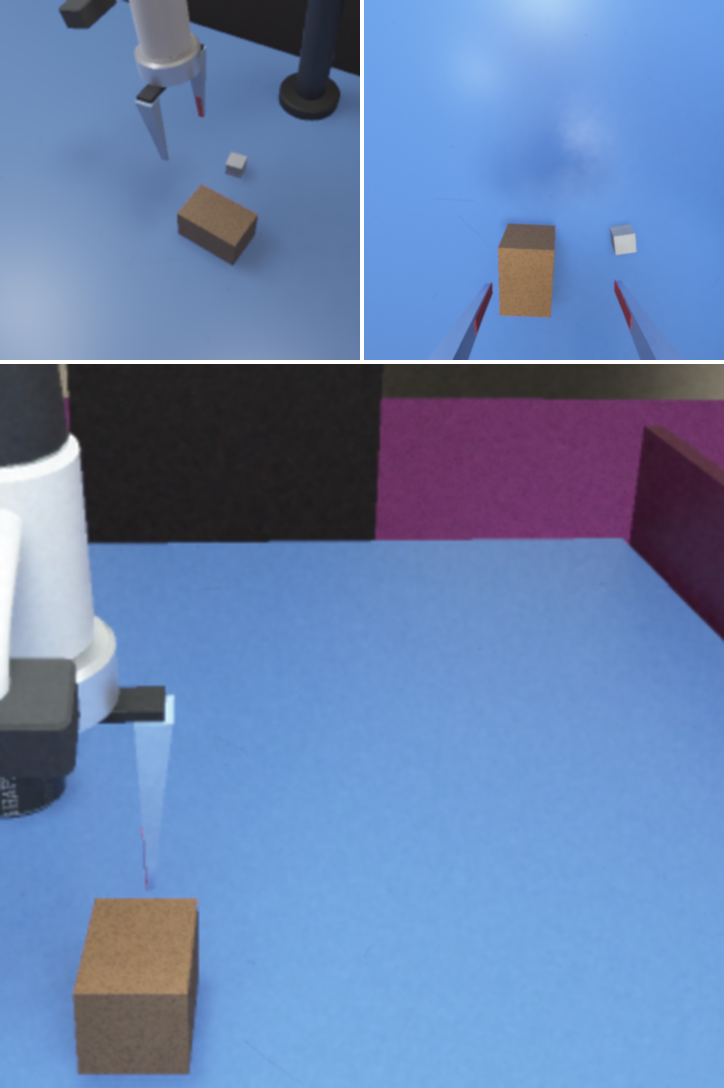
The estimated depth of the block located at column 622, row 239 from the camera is 245 mm.
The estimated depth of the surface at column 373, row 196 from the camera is 271 mm.
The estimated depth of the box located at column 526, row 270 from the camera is 231 mm.
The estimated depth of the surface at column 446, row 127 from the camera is 243 mm.
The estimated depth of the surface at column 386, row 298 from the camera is 314 mm.
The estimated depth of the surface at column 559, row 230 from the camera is 271 mm.
